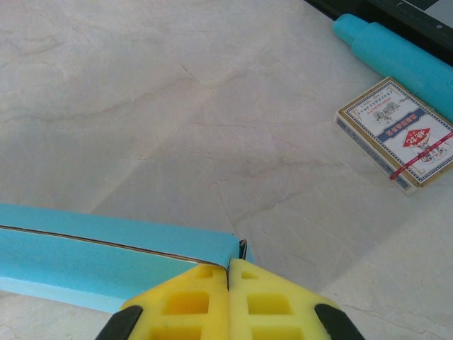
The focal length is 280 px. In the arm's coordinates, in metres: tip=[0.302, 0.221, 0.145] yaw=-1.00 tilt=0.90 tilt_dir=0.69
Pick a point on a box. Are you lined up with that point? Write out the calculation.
Box: pixel (106, 244)
Spot straight below the gripper: (254, 288)
Error right in the image ≈ -0.043 m
Error up in the image ≈ 0.011 m
Image right, in the arm's axes = (cos(yaw), sin(yaw)) = (cos(-1.00), sin(-1.00)) = (0.540, -0.841)
Image up, in the arm's axes = (-sin(yaw), cos(yaw)) = (0.841, 0.540)
Move = error right · image right + error up · image up = -0.043 · (0.540, -0.841) + 0.011 · (0.841, 0.540) = (-0.014, 0.042) m
Goal = tip + move = (0.302, 0.221) + (-0.014, 0.042) = (0.288, 0.263) m
Distance to move = √((-0.014)² + 0.042²) = 0.044 m
Lined up (within 0.02 m)? 0.044 ≥ 0.02, so no
